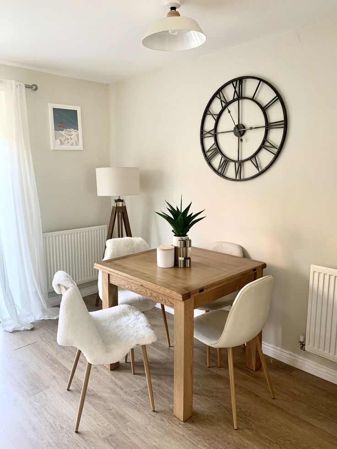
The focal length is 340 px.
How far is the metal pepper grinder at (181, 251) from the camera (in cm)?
239.8
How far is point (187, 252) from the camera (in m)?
2.404
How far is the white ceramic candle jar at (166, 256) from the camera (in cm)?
239.5
